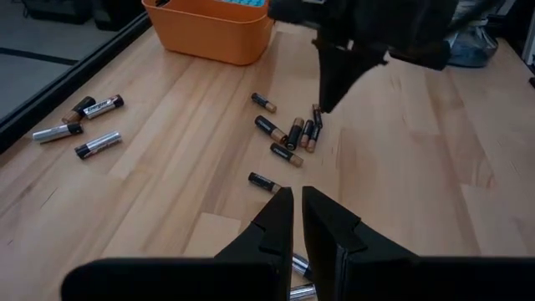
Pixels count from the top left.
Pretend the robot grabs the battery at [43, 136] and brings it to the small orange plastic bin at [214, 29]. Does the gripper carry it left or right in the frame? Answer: right
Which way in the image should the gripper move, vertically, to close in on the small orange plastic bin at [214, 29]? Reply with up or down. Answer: up
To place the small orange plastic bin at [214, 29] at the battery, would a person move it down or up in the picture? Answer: down
